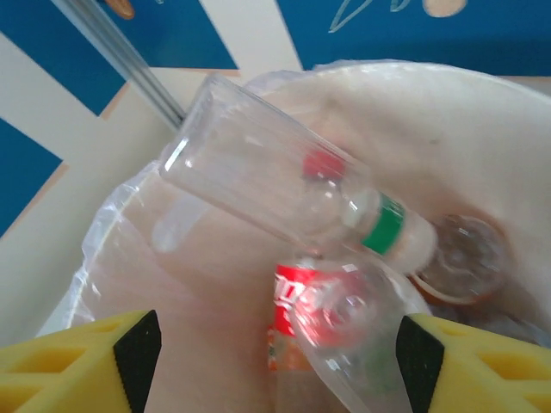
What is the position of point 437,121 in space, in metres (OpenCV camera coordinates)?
(0.096, -0.050, 0.196)

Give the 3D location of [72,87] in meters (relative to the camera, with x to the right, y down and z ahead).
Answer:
(-0.370, -0.220, 0.618)

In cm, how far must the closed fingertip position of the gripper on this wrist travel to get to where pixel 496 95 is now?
15.0

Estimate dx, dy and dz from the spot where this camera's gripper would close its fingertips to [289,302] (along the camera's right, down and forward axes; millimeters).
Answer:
(9, 26, 116)

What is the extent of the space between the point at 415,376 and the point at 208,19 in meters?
0.528

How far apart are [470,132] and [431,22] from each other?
0.715 feet

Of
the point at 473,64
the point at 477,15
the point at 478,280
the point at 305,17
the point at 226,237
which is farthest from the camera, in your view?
the point at 305,17

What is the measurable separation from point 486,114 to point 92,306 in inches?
9.14

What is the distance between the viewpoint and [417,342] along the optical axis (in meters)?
0.082

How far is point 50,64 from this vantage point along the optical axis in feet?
1.907

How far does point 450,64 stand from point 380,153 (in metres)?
0.209

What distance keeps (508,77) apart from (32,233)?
765 mm

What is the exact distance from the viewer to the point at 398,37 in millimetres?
371

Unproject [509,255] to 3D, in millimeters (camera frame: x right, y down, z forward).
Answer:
(147, 30, 209)

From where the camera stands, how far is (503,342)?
7.2cm

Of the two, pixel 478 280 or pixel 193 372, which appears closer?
pixel 478 280

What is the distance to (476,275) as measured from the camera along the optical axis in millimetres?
209

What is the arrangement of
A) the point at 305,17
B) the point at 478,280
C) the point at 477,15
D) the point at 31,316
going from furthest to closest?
the point at 31,316
the point at 305,17
the point at 477,15
the point at 478,280

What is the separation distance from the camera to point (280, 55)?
0.482 meters

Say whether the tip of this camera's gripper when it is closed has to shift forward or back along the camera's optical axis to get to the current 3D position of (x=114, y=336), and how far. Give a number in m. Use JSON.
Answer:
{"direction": "back", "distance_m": 0.020}

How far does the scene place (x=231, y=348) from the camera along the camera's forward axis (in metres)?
0.268

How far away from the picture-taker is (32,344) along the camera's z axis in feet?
0.231

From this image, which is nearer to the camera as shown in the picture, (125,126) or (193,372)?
(193,372)

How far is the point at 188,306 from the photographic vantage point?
0.241 meters

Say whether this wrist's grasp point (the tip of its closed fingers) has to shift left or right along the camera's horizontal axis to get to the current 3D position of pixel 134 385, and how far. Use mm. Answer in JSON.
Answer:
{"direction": "left", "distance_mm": 35}

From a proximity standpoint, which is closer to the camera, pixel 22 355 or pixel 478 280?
pixel 22 355

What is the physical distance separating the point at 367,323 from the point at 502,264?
0.358 feet
